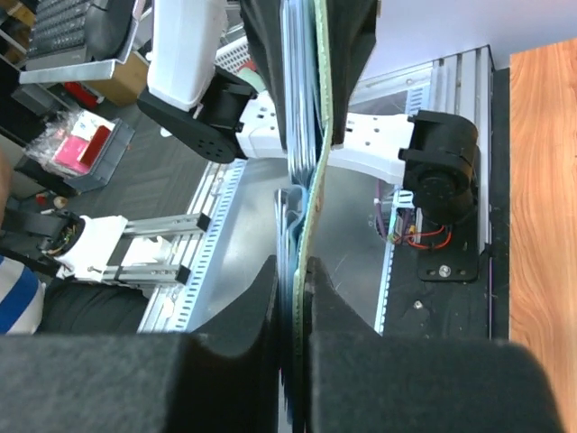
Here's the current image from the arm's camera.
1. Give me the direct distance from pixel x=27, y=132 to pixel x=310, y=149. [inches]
Estimated: 176.9 in.
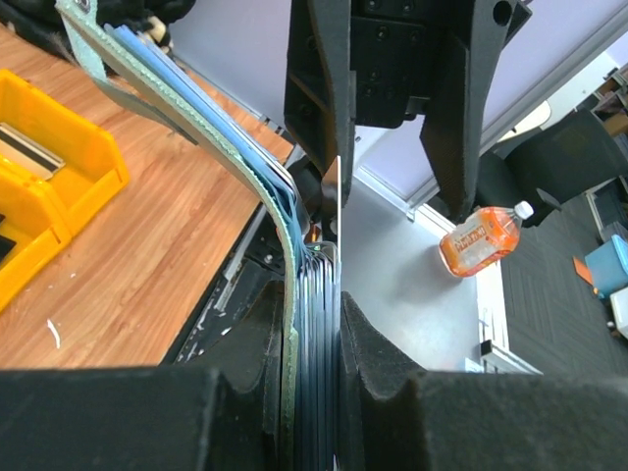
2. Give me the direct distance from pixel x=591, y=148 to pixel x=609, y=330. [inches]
Estimated: 65.3 in.
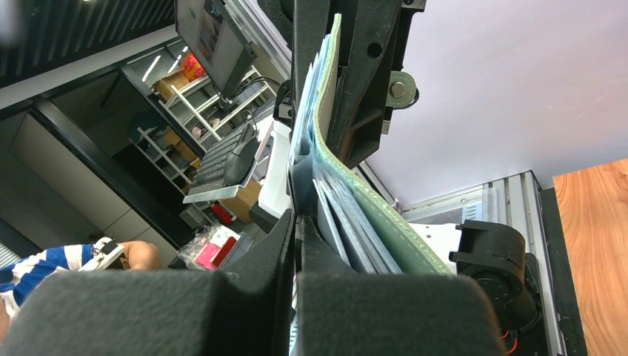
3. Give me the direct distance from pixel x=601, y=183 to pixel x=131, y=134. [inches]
Estimated: 184.2 in.
